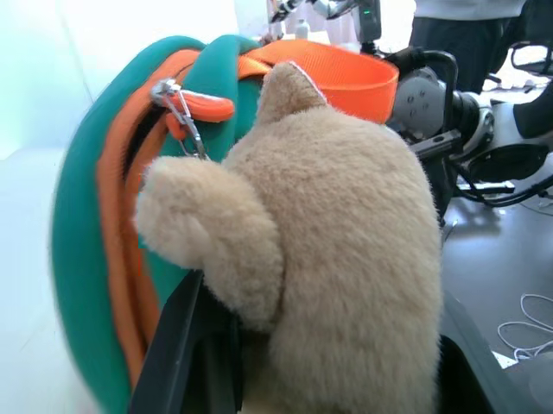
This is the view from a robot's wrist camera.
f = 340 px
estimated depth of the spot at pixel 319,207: 61 mm
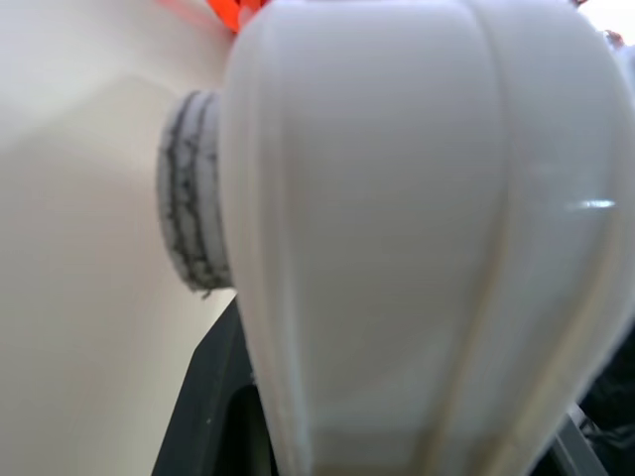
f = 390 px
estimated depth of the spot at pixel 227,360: 65 mm
